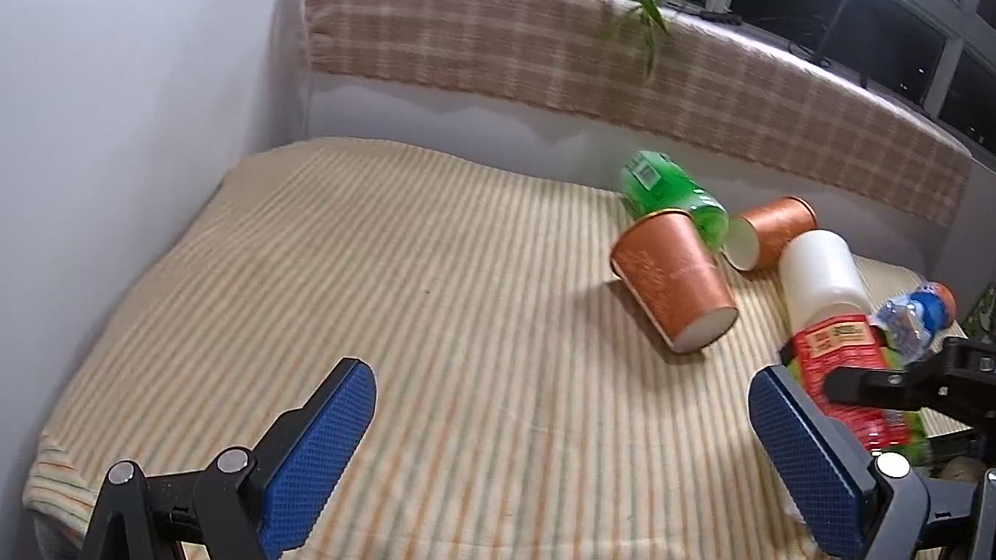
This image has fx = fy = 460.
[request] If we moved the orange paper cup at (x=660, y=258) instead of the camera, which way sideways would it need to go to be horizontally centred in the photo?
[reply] Left.
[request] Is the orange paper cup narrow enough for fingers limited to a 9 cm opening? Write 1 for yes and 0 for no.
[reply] 1
